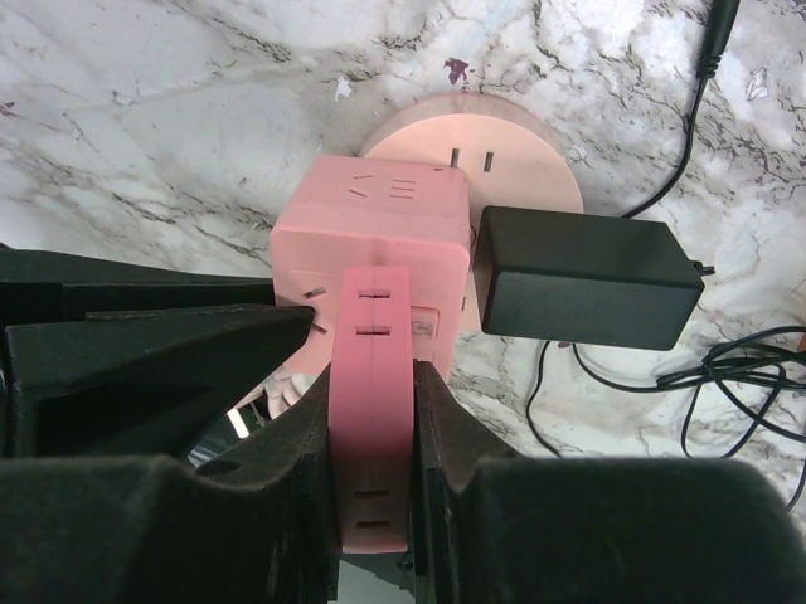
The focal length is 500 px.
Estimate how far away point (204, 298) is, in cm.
14.8
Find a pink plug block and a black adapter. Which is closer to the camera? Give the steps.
Pink plug block: at (370, 403), depth ≈ 10.3 cm
Black adapter: at (561, 276), depth ≈ 16.3 cm
Depths: 10.3 < 16.3
Answer: pink plug block
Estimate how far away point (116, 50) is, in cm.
19.7
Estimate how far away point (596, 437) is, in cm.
31.5
